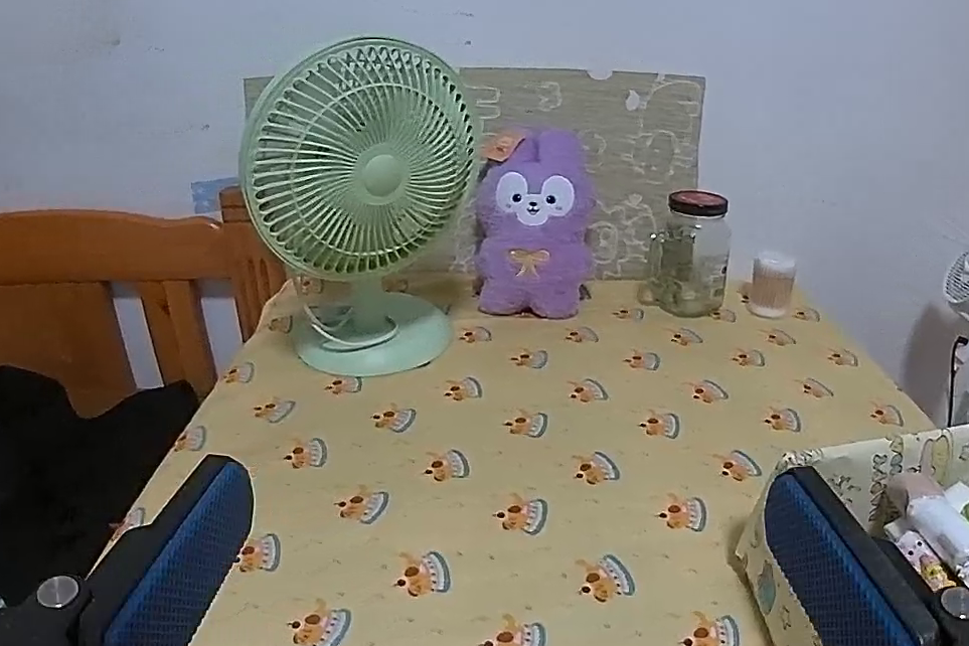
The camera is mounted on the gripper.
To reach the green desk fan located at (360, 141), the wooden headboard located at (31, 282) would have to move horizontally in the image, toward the right.
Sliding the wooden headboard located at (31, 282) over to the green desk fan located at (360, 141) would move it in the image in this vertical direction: up.
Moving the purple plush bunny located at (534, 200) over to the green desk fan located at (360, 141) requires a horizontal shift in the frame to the left.
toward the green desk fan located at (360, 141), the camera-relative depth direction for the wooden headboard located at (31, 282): closer
